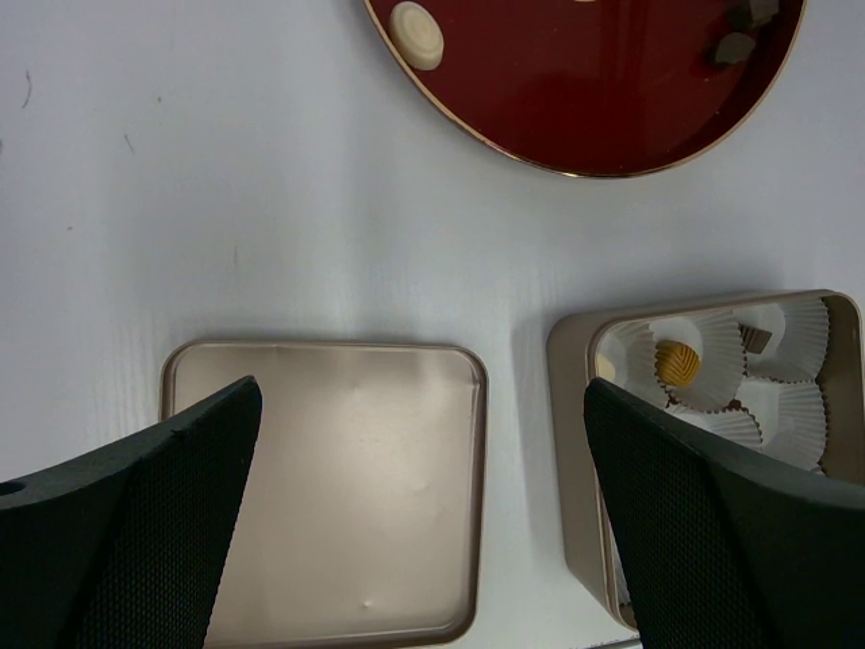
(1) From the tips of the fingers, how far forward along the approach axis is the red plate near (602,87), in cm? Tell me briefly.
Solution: Looks like 25.0 cm.
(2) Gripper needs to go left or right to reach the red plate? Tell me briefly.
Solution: Right, I think.
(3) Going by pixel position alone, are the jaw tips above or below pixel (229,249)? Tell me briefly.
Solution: In the photo, the jaw tips are below pixel (229,249).
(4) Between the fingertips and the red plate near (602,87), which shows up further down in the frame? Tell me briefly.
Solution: In the frame, the fingertips appear further down.
